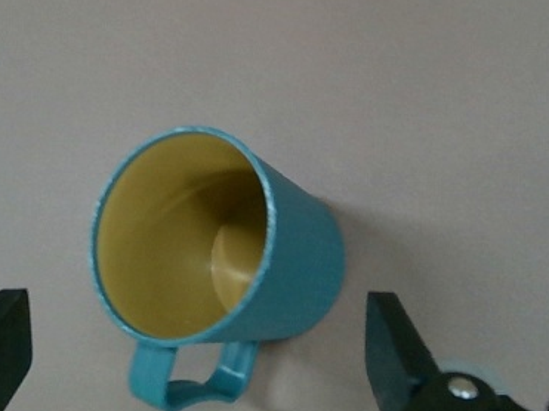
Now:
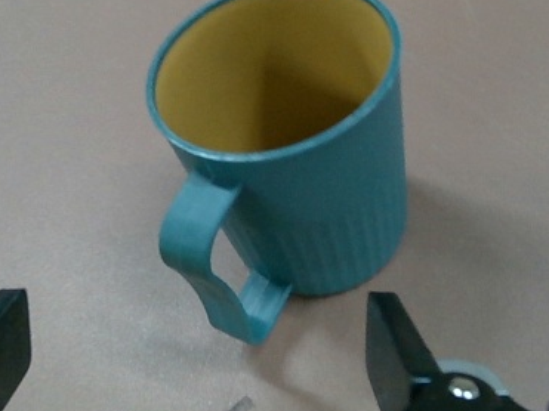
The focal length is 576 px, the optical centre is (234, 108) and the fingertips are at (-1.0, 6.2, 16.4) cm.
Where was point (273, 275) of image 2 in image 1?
[239, 338]
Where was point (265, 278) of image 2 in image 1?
[236, 342]
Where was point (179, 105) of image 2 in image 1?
[124, 276]
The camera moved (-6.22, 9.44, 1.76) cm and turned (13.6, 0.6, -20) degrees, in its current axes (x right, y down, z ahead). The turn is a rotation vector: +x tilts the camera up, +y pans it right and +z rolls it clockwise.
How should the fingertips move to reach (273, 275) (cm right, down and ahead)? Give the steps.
Same point in image 1: (239, 338)
Lens distortion: small
Corrected for the turn = (239, 338) rotated by (-13.6, -0.6, 20) degrees = (118, 498)
Disparity in y = 498 - 275 = 223 px
Pixels from centre = 498 - 108 = 390 px
Depth = (focal length * move down - pixels from centre * move ahead) / disparity = (576 * 9.44 - 390 * 1.76) / 223 = (5437.44 - 686.4) / 223 = 4751.04 / 223 = 21.3 cm
Right of the camera = (x - centre x) * depth / focal length = (273 - 234) * 21.3 / 576 = 1.4 cm
Down from the camera = (y - centre y) * depth / focal length = (275 - 108) * 21.3 / 576 = 6.2 cm
From the fingertips = (right, down, depth) - fingertips = (1.4, 6.2, 21.3) - (-1.0, 6.2, 16.4) = (2.4, 0.0, 4.9) cm
Between the fingers? no
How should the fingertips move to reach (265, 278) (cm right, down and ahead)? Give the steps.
Same point in image 1: (236, 342)
Lens distortion: small
Corrected for the turn = (236, 342) rotated by (-13.6, -0.6, 20) degrees = (113, 502)
Disparity in y = 502 - 278 = 224 px
Pixels from centre = 502 - 108 = 394 px
Depth = (focal length * move down - pixels from centre * move ahead) / disparity = (576 * 9.44 - 394 * 1.76) / 224 = (5437.44 - 693.44) / 224 = 4744 / 224 = 21.2 cm
Right of the camera = (x - centre x) * depth / focal length = (265 - 234) * 21.2 / 576 = 1.1 cm
Down from the camera = (y - centre y) * depth / focal length = (278 - 108) * 21.2 / 576 = 6.3 cm
From the fingertips = (right, down, depth) - fingertips = (1.1, 6.3, 21.2) - (-1.0, 6.2, 16.4) = (2.1, 0.1, 4.8) cm
Between the fingers? no
